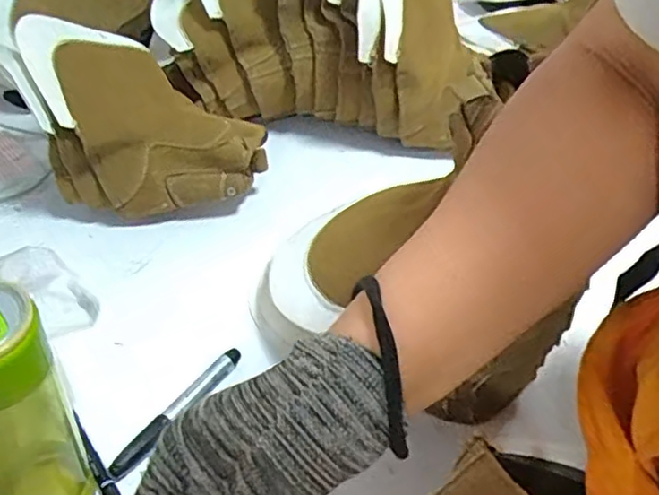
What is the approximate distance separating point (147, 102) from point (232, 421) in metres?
0.504

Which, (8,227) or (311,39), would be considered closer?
(8,227)

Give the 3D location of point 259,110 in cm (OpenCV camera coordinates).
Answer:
(-8.8, -17.1, 80.2)

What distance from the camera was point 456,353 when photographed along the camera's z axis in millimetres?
271

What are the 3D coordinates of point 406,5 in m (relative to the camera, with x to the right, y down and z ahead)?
(0.082, -0.263, 0.716)

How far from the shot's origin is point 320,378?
0.818 feet

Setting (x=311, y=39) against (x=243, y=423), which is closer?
(x=243, y=423)

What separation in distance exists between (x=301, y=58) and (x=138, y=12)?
0.301 m

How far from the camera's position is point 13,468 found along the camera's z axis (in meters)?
0.408

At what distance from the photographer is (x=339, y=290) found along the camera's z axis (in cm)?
49.2

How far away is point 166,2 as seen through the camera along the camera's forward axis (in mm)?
834

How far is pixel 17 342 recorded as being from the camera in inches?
12.01

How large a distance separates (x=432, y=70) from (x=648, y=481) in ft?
1.626

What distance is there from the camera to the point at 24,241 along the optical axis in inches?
25.73

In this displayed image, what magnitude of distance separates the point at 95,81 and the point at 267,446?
0.526 m

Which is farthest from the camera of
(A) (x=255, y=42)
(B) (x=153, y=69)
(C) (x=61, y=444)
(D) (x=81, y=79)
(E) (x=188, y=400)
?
(A) (x=255, y=42)

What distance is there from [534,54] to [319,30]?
0.393 metres

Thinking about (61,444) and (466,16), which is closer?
(61,444)

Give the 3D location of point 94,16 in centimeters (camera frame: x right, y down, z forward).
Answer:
(-34.5, -33.9, 92.4)

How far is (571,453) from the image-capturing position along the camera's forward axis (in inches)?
19.43

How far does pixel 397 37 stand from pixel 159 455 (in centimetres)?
56.3

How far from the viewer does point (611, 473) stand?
1.315 ft

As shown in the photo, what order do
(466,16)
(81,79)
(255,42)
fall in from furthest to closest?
(466,16), (255,42), (81,79)
